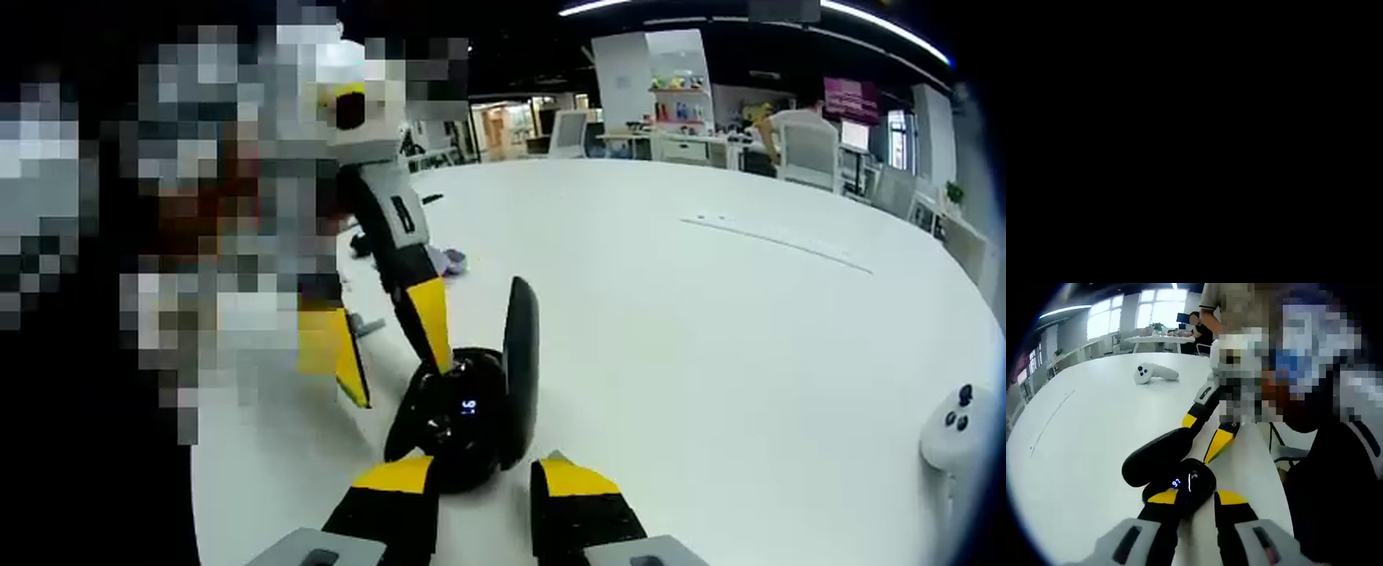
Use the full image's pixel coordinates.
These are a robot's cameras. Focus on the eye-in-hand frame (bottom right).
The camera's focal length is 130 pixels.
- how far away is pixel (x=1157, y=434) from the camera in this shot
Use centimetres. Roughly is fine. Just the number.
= 20
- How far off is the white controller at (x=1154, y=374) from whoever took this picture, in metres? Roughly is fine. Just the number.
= 0.31
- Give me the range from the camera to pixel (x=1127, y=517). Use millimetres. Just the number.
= 107
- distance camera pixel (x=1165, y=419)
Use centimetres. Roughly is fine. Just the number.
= 23
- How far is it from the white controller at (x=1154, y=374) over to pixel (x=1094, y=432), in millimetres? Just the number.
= 222
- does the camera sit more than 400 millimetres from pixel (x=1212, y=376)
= No.
